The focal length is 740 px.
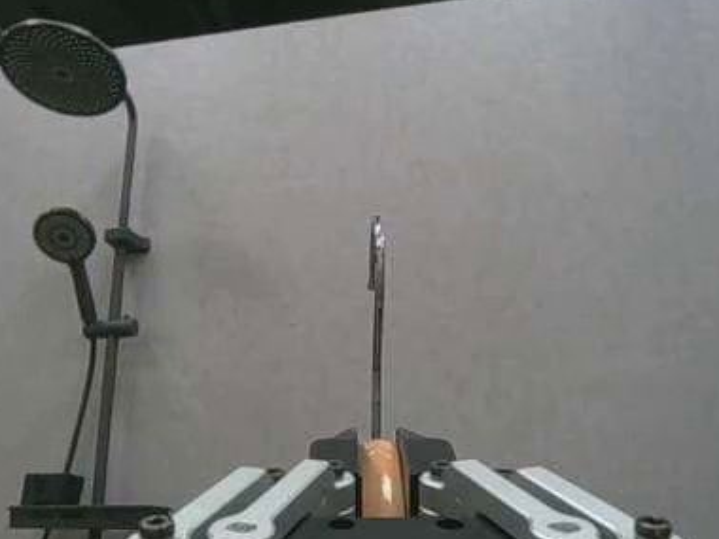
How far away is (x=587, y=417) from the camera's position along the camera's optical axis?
1.275 m

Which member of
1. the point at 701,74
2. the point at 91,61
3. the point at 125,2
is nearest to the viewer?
the point at 91,61

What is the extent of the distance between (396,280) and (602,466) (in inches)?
19.24

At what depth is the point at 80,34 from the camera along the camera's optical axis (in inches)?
46.73

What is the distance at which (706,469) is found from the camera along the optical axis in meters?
1.215

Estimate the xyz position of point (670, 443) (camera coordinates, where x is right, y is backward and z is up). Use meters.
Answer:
(0.519, -1.238, -0.292)

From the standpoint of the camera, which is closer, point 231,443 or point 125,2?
point 231,443

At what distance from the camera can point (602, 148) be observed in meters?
1.424

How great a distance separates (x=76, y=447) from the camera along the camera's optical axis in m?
1.420

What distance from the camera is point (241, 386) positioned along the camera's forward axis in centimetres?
140.6

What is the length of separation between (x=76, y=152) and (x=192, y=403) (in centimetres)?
65.4

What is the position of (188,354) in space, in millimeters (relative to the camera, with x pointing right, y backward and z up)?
(-337, -1444, -168)

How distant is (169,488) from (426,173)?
783mm

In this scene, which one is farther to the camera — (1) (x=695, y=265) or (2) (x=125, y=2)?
(2) (x=125, y=2)

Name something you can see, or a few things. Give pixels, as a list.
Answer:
- metal hook (375, 316)

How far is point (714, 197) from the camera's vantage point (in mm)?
1355

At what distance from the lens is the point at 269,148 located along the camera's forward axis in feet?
5.116

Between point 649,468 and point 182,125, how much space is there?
1151 millimetres
